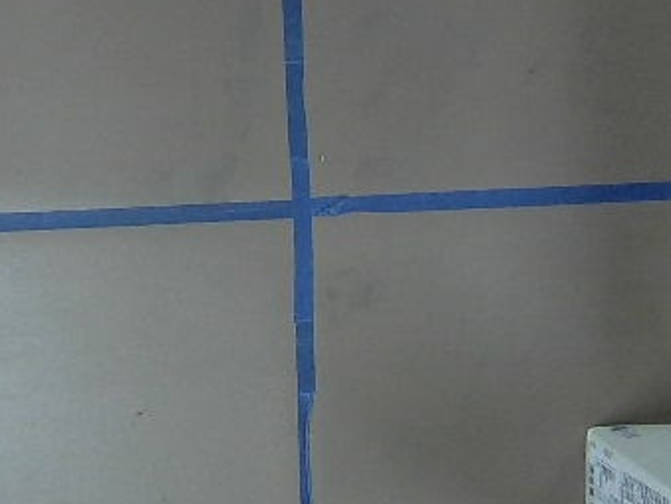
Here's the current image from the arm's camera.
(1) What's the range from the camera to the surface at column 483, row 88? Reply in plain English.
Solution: About 19.7 inches from the camera.
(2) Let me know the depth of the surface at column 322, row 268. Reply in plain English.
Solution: The camera is 19.7 inches from the surface at column 322, row 268.
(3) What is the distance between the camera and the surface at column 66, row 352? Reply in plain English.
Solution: Close to 19.3 inches.
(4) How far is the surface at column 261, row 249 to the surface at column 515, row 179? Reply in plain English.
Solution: 5.5 inches
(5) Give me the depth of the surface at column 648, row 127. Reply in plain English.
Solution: 20.2 inches or so.
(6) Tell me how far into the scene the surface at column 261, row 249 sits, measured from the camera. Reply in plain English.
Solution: The camera is 19.5 inches from the surface at column 261, row 249.
